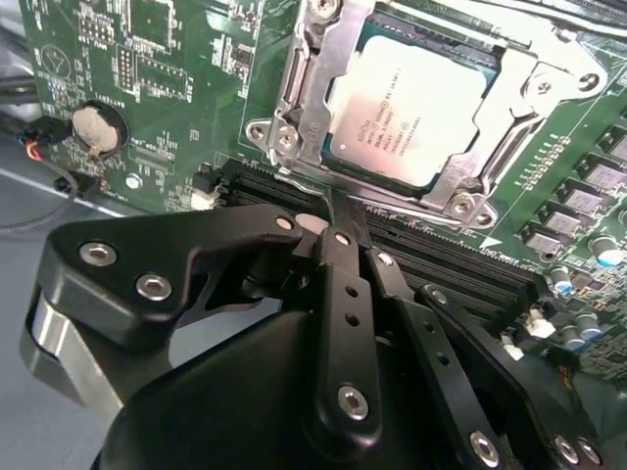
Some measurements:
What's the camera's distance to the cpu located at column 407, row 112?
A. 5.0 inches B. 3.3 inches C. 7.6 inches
A
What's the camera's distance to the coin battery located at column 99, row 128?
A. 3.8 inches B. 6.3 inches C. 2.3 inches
B
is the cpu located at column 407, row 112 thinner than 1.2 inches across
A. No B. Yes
A
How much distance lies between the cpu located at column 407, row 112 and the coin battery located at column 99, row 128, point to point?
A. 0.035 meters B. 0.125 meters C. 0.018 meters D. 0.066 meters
B
